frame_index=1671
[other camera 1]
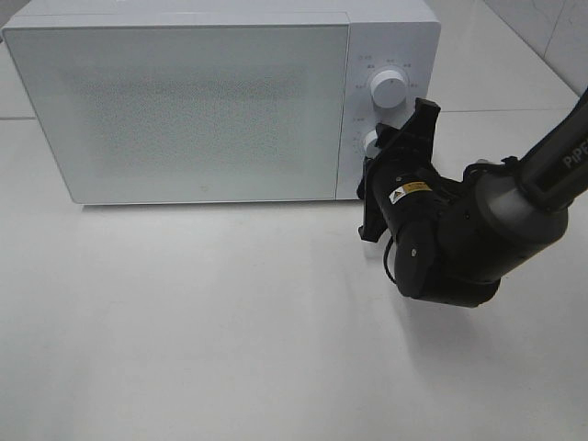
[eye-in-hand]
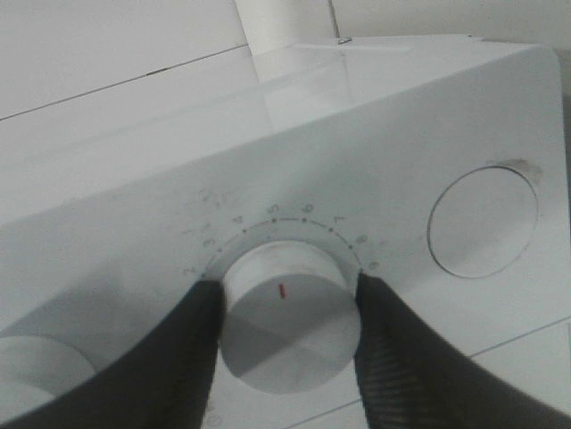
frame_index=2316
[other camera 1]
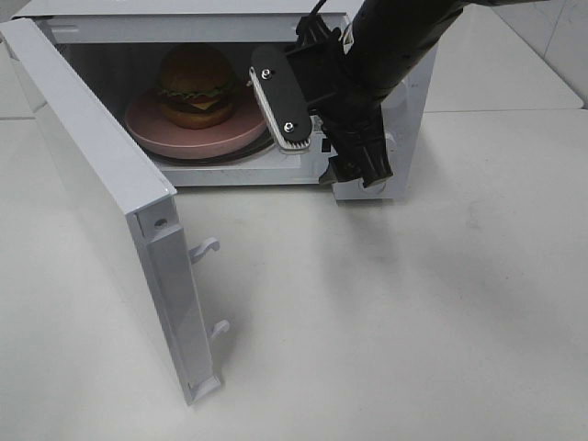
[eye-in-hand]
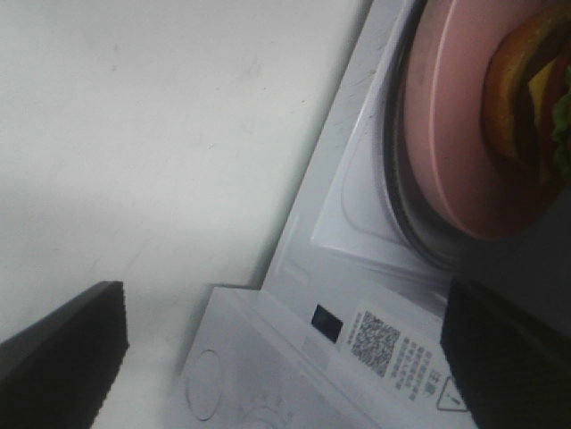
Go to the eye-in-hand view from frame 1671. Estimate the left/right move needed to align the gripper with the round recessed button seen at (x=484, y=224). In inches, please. Approximately 2.3 inches right.
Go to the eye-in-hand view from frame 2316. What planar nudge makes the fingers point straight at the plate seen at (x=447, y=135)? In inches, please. 4.5 inches right and 0.1 inches up should do it.
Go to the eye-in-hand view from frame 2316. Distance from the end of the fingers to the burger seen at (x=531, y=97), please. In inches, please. Looks like 9.9 inches.
